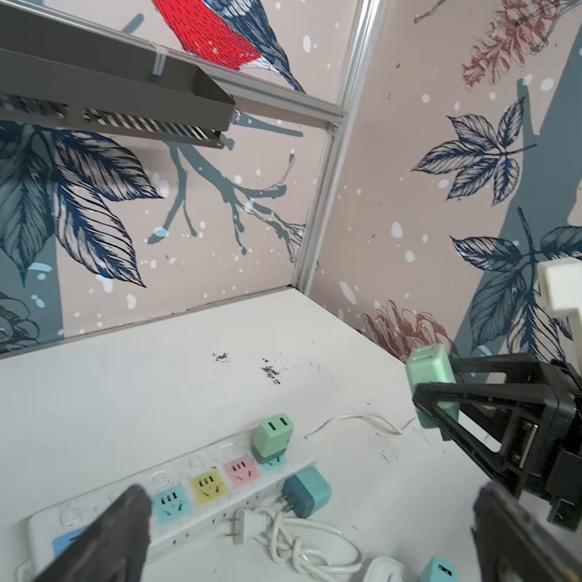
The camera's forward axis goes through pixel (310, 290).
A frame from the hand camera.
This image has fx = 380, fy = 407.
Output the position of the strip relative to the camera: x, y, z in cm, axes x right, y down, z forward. (-13.5, 21.0, 39.7)
